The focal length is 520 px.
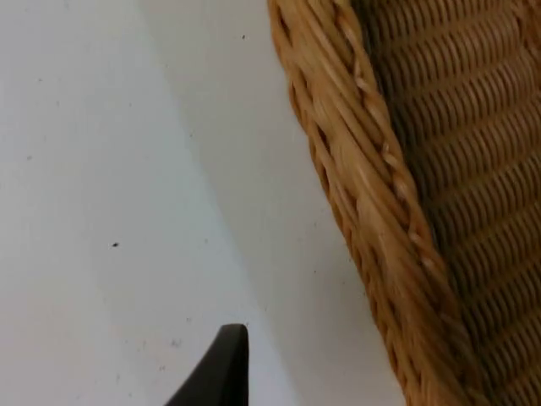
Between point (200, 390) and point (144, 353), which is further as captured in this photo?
point (144, 353)

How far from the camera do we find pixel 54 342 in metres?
0.171

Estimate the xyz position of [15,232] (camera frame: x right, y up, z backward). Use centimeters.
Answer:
(-8.3, -0.7, -16.9)

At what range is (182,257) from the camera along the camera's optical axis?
0.631ft

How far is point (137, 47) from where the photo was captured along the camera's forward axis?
0.194 m

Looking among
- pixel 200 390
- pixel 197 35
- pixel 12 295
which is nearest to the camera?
pixel 200 390

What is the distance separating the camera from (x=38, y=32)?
0.179m

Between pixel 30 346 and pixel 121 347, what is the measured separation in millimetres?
28

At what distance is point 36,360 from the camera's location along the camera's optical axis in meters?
0.168

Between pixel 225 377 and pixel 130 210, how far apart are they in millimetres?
111

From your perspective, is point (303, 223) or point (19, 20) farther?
point (303, 223)

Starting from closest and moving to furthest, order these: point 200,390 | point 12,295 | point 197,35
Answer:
point 200,390, point 12,295, point 197,35

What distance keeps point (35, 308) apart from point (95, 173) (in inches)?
1.91

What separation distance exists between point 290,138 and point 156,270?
7.7 cm

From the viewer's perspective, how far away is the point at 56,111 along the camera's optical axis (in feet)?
0.587

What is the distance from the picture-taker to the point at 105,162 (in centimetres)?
18.4

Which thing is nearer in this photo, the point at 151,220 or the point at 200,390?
the point at 200,390

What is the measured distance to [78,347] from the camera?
17.4cm

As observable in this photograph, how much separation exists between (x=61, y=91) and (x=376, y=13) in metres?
0.129

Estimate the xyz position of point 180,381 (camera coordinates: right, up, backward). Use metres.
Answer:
(-0.033, -0.061, -0.187)

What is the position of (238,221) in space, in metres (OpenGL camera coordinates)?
(-0.014, -0.004, -0.204)

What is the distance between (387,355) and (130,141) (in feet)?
0.448

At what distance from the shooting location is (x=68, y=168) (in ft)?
0.586
